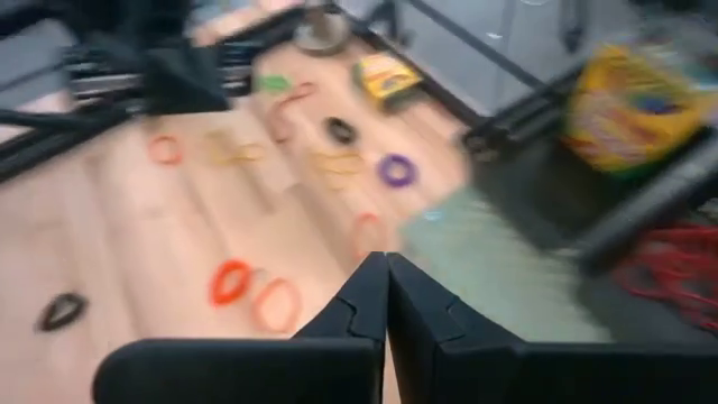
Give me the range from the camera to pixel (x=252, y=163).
21.8 inches.
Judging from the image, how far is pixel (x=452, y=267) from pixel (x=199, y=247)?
13.9 inches.
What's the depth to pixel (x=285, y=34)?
27.6 inches.
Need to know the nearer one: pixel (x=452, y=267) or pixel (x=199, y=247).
Pixel (x=452, y=267).
